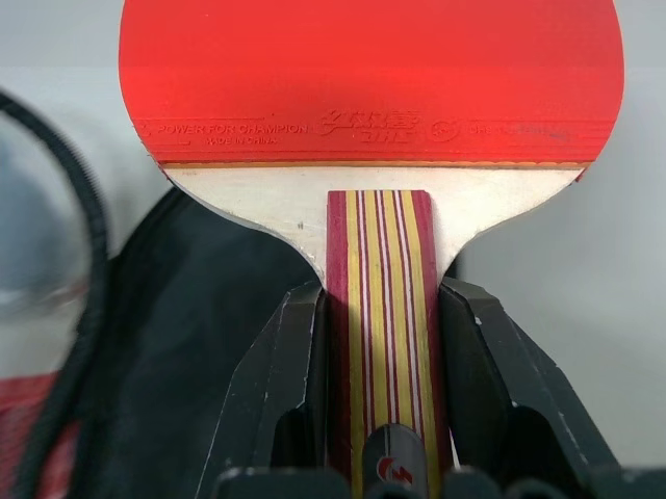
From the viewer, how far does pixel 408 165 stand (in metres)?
0.110

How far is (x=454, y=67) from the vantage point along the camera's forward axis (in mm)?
114

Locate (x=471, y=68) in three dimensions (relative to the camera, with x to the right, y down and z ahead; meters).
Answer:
(0.040, -0.051, 0.114)

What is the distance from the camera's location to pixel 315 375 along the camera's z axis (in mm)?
67

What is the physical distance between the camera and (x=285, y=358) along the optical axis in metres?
0.066

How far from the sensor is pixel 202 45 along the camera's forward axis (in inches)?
4.48

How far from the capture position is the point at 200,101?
0.112 meters

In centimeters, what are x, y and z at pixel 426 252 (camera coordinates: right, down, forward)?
(2.2, 0.1, 9.4)

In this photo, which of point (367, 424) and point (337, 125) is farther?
point (337, 125)

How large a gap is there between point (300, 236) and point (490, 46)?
7.7cm

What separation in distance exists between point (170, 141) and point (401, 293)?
7.3 centimetres

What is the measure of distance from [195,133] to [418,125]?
0.061 meters

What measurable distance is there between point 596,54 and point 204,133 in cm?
11.3

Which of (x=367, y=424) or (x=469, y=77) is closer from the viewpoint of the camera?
(x=367, y=424)

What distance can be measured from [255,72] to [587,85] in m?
0.094

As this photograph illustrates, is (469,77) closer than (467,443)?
No

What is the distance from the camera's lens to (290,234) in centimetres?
10.1

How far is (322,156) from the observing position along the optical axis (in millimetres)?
110

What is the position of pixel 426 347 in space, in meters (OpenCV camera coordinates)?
(0.020, 0.020, 0.083)

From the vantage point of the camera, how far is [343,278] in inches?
3.53
